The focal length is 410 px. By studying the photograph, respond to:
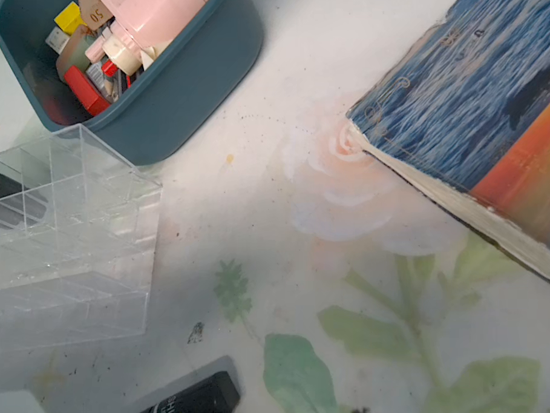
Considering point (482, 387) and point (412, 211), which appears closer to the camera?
point (482, 387)

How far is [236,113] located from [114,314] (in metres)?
0.151

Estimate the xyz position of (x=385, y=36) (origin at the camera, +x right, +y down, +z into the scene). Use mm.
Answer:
(72, -103, 263)

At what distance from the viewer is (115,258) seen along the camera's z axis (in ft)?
0.928

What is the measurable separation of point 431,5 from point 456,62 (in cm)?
6.3

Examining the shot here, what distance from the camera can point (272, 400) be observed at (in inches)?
8.09

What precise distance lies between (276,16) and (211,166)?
0.125 meters

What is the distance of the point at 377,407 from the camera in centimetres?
18.5

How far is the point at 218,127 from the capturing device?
293 millimetres

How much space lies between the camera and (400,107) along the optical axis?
21.7 centimetres

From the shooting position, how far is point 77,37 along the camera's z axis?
35.3 cm

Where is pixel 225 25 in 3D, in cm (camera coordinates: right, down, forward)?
(-3.1, -10.6, 25.6)

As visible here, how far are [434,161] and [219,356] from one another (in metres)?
0.148

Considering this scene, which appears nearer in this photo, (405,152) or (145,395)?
(405,152)

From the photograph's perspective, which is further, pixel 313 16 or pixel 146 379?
pixel 313 16

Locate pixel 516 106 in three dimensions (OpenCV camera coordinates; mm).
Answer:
(117, -45, 195)

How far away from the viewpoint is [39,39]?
1.270ft

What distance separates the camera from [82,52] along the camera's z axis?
0.354 m

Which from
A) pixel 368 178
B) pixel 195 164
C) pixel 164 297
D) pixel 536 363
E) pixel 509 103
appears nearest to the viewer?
pixel 536 363

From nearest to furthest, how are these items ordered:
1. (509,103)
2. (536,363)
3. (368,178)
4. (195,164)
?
(536,363), (509,103), (368,178), (195,164)

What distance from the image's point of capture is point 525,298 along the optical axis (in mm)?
177

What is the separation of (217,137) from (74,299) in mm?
145

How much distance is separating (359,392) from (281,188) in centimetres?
11.5
